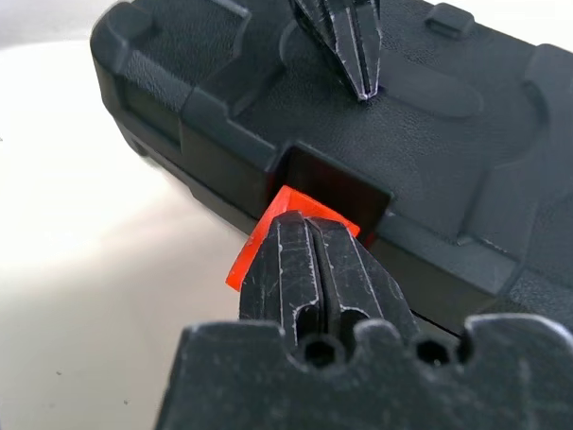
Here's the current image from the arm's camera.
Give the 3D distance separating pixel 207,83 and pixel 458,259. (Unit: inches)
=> ~3.7 in.
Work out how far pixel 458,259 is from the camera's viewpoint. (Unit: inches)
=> ~4.0 in.
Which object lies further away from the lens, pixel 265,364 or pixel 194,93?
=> Pixel 194,93.
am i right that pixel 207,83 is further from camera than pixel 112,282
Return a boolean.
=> False
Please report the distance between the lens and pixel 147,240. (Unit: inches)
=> ~6.0 in.
